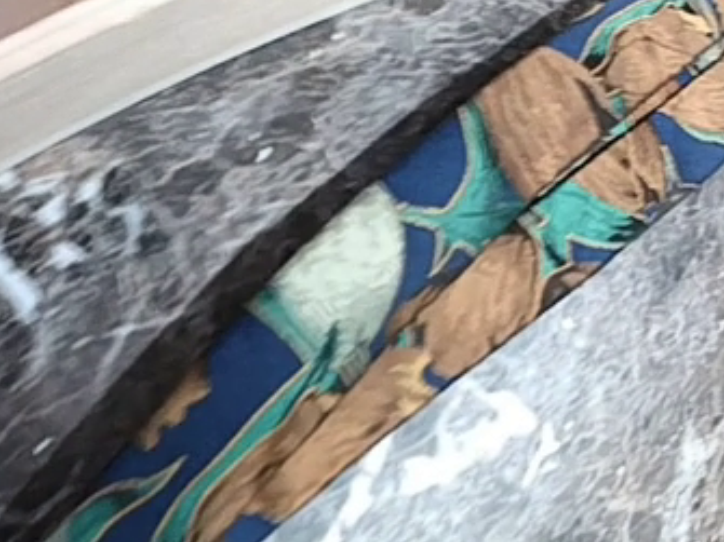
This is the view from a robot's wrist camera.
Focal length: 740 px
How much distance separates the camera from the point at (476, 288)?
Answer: About 19.0 cm
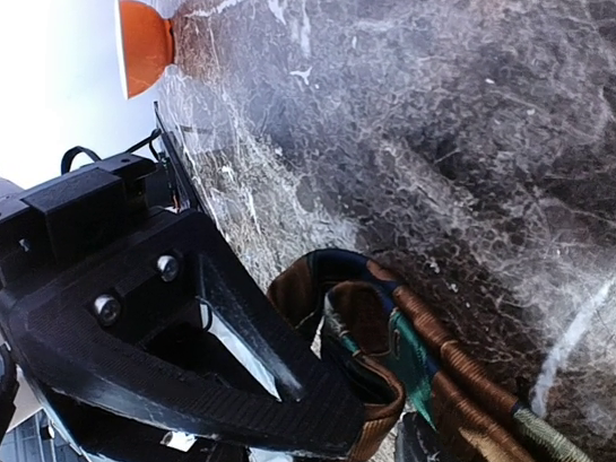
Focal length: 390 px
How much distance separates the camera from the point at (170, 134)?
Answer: About 51.4 cm
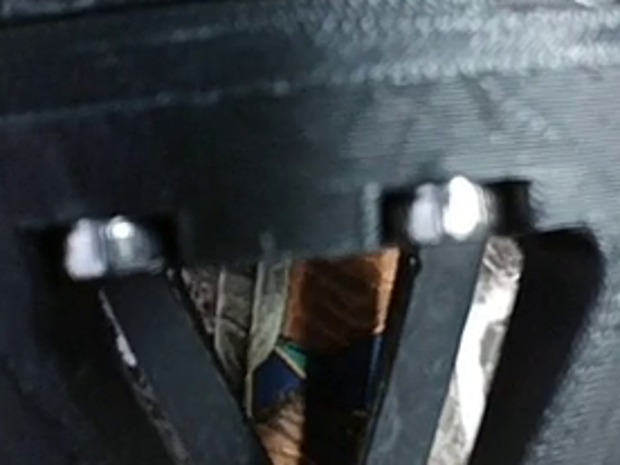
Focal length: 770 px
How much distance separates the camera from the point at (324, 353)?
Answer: About 13.8 cm
